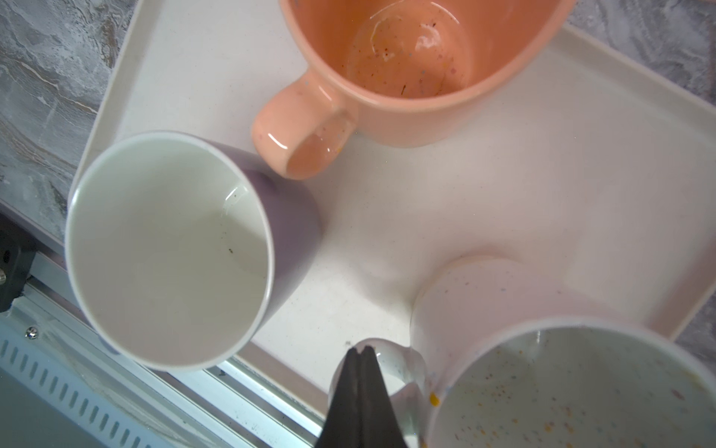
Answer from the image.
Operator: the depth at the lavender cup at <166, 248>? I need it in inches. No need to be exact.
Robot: I'd estimate 5 inches.
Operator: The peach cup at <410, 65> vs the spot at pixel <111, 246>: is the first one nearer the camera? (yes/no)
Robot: no
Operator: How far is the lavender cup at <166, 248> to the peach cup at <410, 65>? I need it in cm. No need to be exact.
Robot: Roughly 17 centimeters.
